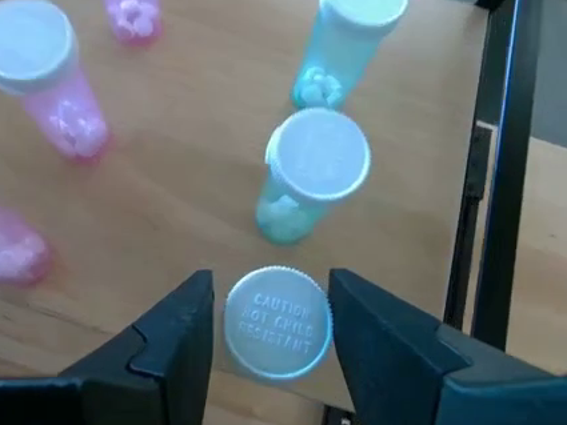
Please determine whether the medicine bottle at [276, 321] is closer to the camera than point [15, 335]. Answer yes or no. yes
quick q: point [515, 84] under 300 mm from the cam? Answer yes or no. yes
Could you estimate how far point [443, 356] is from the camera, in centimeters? Maybe 6.7 cm.
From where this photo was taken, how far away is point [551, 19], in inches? The depth is 59.9 in.
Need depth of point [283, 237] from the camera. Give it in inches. 6.6 in.
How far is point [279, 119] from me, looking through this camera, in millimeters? Roughly 187 mm from the viewpoint.
